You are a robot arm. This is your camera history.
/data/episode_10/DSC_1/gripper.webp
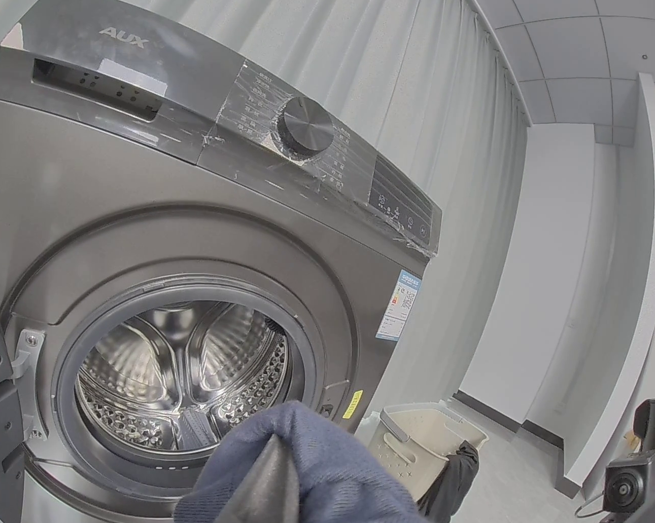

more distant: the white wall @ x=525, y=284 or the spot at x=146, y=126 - The white wall @ x=525, y=284.
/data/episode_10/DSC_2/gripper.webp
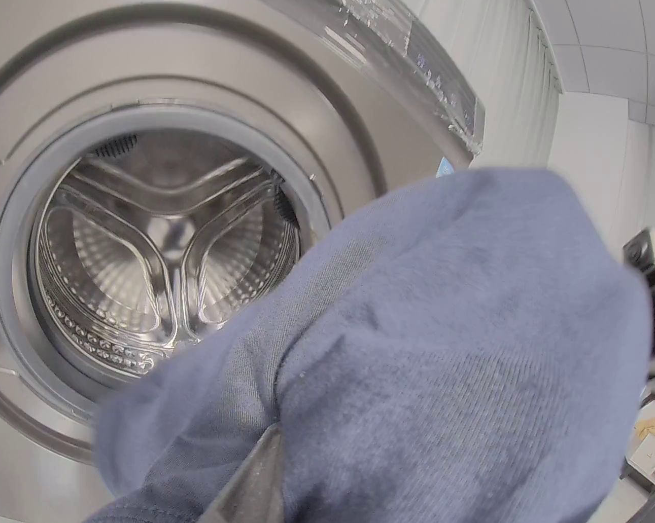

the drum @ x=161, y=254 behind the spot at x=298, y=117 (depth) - 21.2 centimeters.
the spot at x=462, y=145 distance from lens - 31.5 centimeters.
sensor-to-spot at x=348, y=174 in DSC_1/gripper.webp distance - 29.6 centimeters.
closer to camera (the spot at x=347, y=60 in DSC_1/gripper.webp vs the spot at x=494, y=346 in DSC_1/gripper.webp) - The spot at x=347, y=60 in DSC_1/gripper.webp.
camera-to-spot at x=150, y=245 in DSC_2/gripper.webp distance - 40.7 centimeters.
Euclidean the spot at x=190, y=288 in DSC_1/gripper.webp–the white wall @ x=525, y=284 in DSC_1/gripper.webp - 263.5 centimeters.
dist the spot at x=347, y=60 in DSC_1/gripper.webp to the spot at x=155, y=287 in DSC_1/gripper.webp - 105.7 centimeters.
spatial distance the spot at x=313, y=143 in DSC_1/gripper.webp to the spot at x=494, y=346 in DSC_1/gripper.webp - 250.3 centimeters.
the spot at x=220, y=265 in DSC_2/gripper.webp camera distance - 50.5 centimeters.
